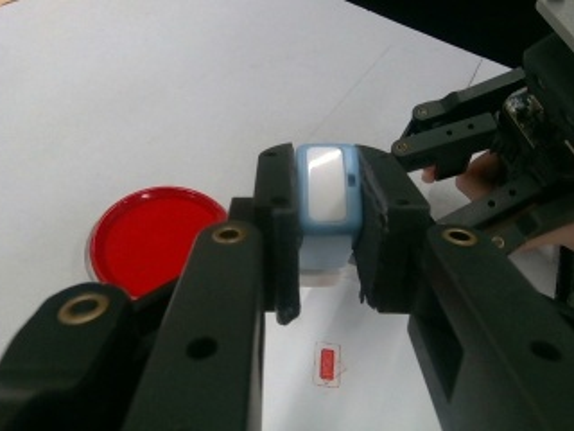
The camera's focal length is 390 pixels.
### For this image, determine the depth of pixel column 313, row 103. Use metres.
Pixel column 313, row 103 lies at roughly 0.331 m from the camera.

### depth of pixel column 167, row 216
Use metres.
Measured from the camera, pixel column 167, row 216 is 0.224 m away.

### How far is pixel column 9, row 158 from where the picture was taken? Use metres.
Seen from the camera, pixel column 9, row 158 lies at a depth of 0.245 m.

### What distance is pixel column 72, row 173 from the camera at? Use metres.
Pixel column 72, row 173 appears at a camera distance of 0.246 m.

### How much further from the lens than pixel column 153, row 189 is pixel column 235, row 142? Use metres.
Behind pixel column 153, row 189, at a greater camera distance, sits pixel column 235, row 142, by 0.057 m.

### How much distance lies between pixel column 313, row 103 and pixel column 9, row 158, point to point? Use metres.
Between pixel column 313, row 103 and pixel column 9, row 158, the distance is 0.222 m.

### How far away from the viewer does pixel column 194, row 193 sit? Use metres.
Pixel column 194, row 193 has a depth from the camera of 0.232 m.

